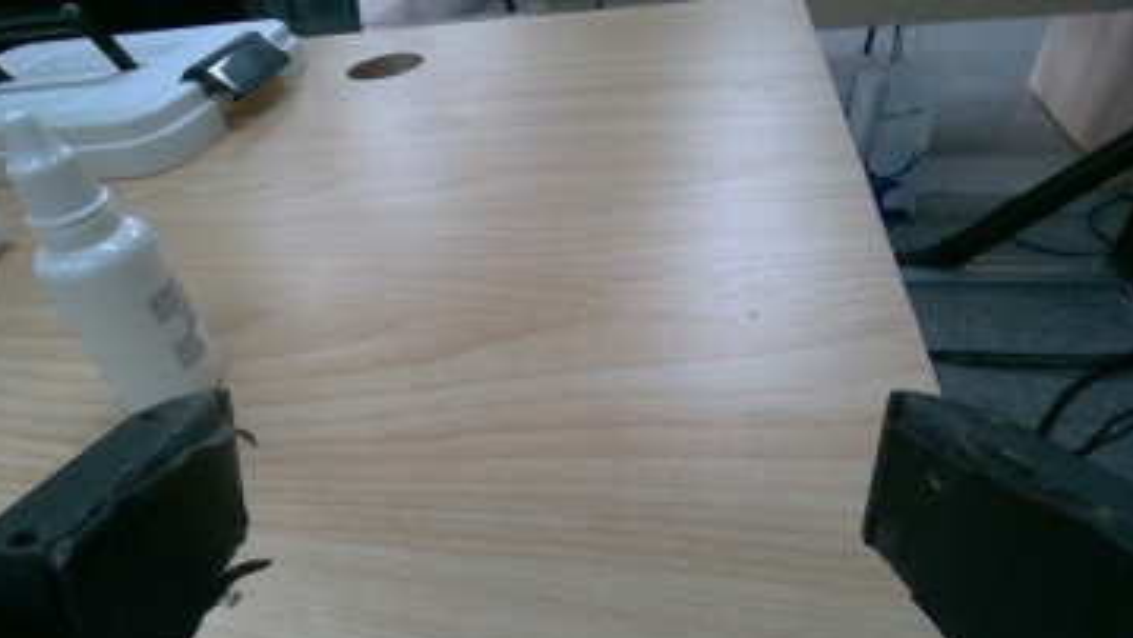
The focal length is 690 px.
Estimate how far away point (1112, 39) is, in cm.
128.5
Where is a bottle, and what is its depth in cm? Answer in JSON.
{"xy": [105, 276], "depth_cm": 16.8}
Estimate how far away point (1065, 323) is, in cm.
106.6
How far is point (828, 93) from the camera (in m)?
0.302
